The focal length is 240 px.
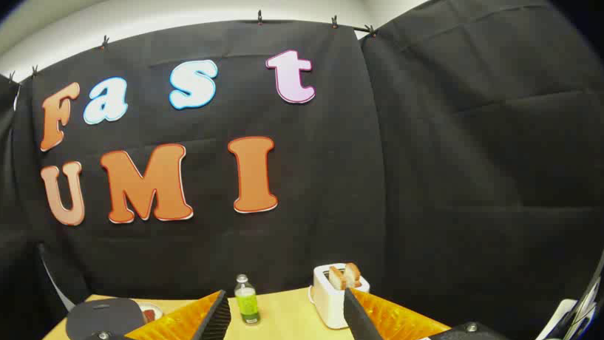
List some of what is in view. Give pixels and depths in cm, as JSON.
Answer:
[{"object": "toaster", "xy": [337, 293], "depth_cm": 52.0}]

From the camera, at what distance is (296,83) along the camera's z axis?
901 millimetres

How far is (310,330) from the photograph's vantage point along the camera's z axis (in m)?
0.525

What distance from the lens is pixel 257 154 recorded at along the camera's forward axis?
2.799 feet

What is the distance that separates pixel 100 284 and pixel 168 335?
114.2 cm

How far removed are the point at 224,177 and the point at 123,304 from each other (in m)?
0.595

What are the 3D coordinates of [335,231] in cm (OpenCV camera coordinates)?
(13.7, 28.0, 91.8)

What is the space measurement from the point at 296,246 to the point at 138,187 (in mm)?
669

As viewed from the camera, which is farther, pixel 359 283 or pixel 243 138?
pixel 243 138

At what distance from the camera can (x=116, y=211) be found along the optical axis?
2.301 feet

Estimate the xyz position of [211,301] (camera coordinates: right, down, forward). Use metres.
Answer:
(-0.055, 0.093, 0.118)

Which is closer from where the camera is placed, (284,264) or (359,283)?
(359,283)

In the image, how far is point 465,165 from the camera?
0.675 m

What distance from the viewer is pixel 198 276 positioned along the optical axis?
776 mm

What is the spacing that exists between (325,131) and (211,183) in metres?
0.494

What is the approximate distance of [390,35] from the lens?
0.897 m

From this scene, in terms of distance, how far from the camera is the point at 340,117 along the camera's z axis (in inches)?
37.21

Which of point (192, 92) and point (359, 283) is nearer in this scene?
point (359, 283)
